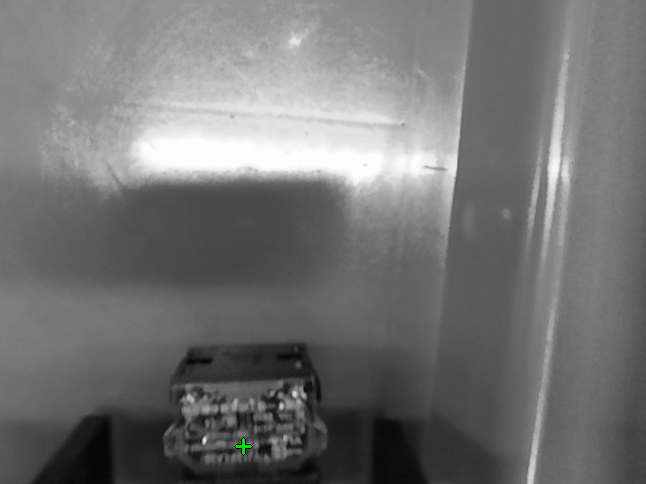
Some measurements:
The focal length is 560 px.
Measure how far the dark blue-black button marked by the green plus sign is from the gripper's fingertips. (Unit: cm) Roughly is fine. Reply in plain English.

roughly 4 cm

